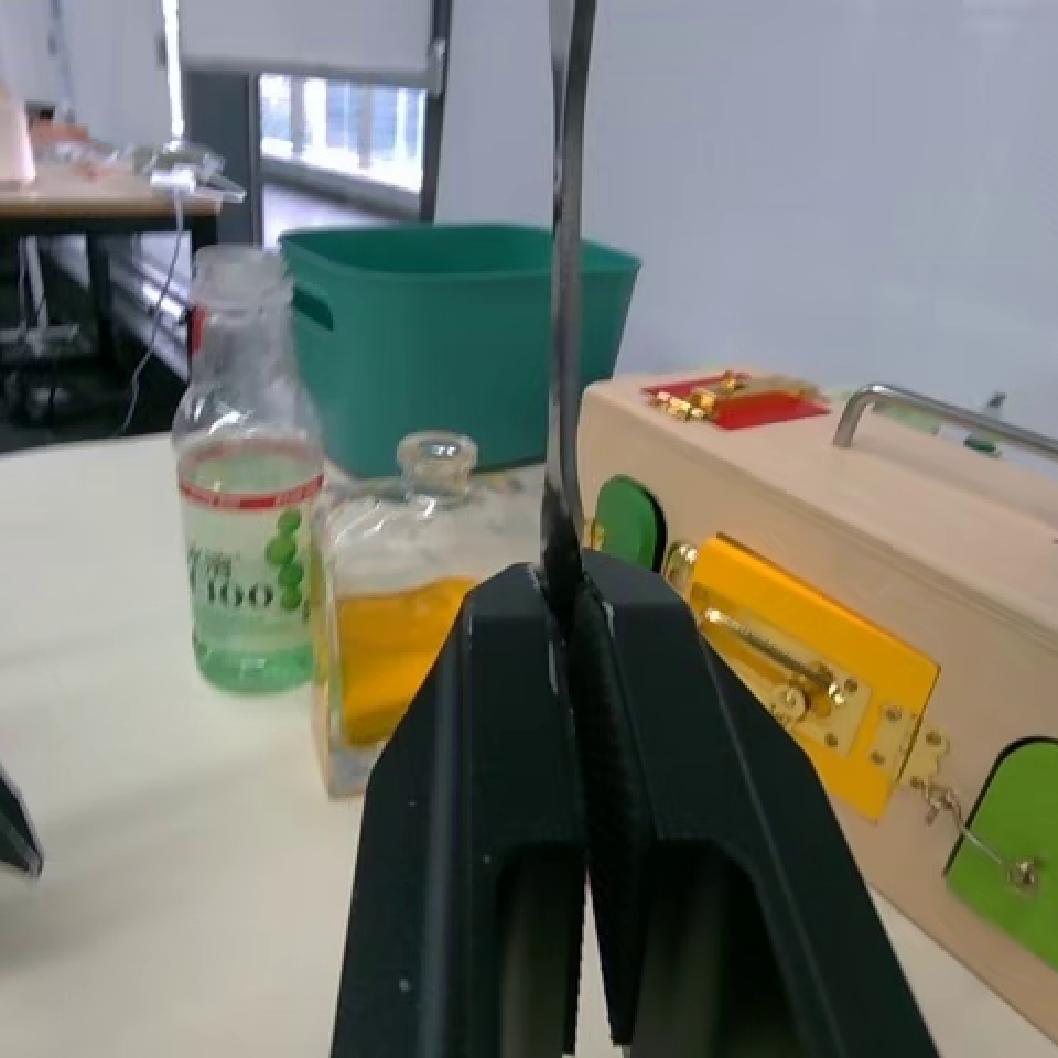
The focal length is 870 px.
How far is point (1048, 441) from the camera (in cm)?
31.2
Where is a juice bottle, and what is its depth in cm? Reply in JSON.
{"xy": [247, 538], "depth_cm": 36.9}
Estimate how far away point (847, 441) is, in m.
0.379
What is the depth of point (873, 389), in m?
0.366
